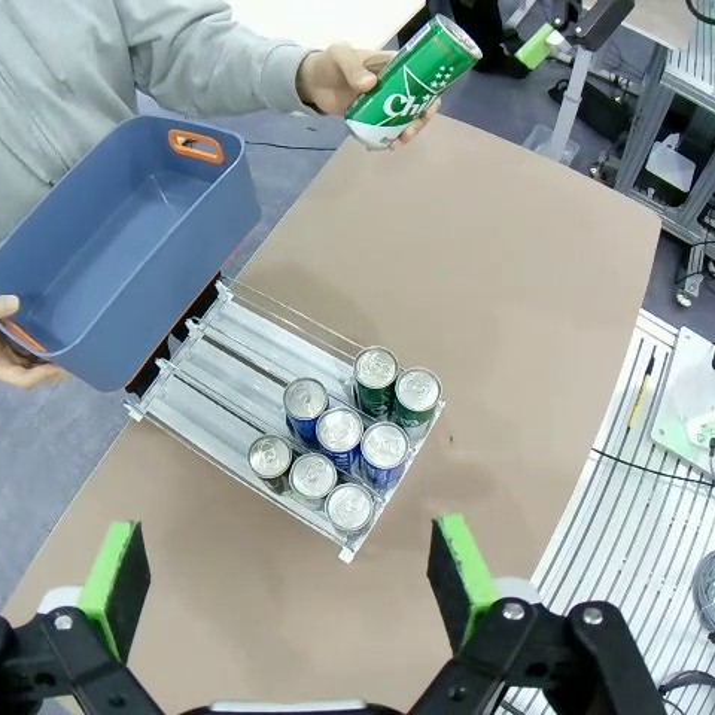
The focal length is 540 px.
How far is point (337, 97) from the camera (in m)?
0.511
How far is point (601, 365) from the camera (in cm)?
70.7
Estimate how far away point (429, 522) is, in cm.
65.8
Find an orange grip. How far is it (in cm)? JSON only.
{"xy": [179, 134], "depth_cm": 61.0}
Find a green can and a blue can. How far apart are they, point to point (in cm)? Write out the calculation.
Green can: at (417, 386), depth ≈ 58.4 cm
Blue can: at (338, 425), depth ≈ 57.8 cm
Gap in the image plane ≈ 9.8 cm
Depth gap = 58.4 − 57.8 = 0.6 cm
Distance = √(gap in the image plane² + depth gap²) = √(9.8² + 0.6²) = 9.8 cm
